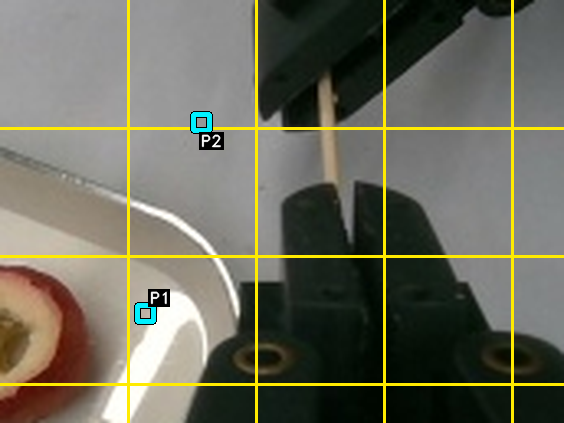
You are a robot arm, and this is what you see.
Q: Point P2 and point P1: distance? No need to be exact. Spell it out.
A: five centimetres
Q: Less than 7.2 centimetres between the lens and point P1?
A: no
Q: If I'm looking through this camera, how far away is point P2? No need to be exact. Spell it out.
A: seventeen centimetres
